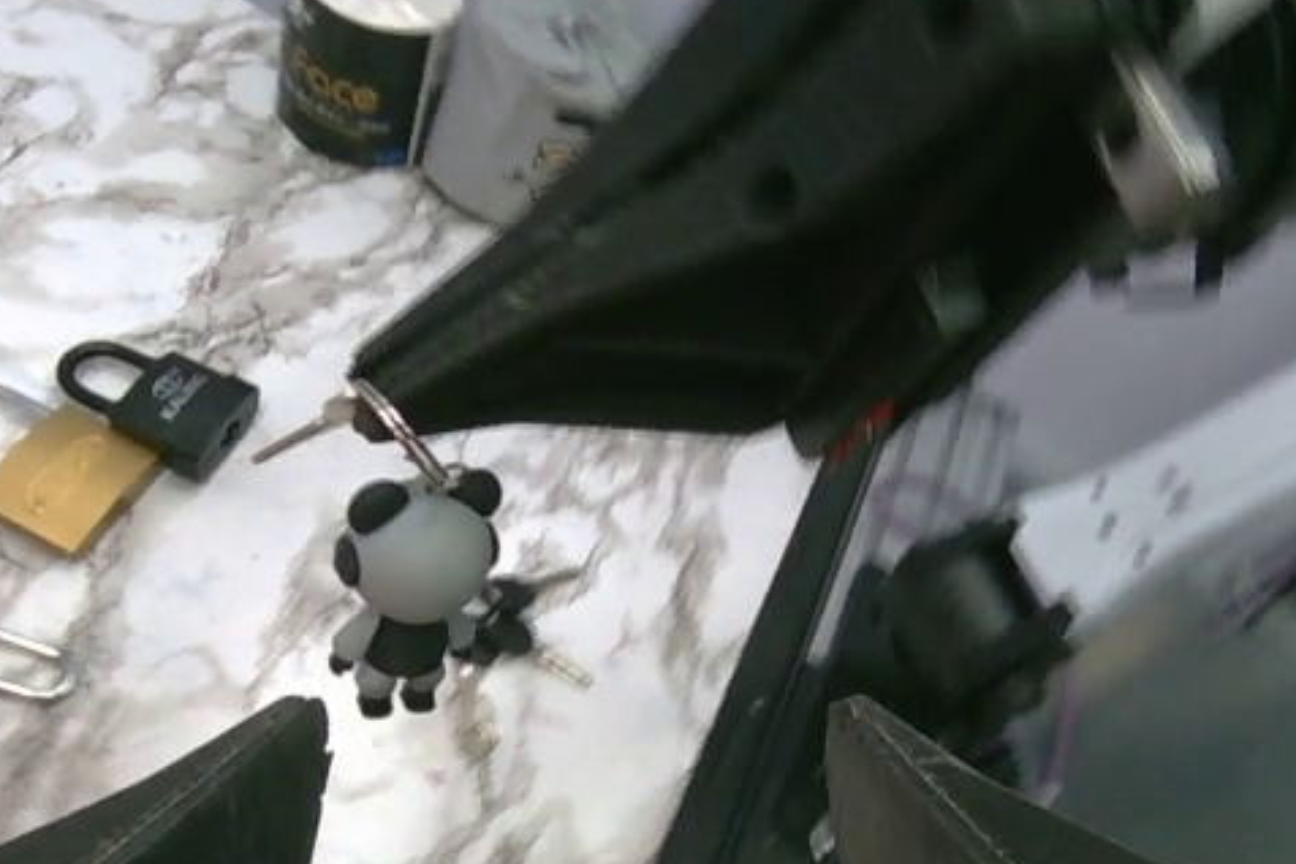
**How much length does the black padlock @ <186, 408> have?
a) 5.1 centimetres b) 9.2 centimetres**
b) 9.2 centimetres

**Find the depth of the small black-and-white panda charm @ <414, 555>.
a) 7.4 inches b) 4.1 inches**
a) 7.4 inches

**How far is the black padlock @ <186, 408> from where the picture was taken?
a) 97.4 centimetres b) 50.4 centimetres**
b) 50.4 centimetres

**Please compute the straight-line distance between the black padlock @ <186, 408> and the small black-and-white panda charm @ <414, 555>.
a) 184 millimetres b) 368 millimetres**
b) 368 millimetres

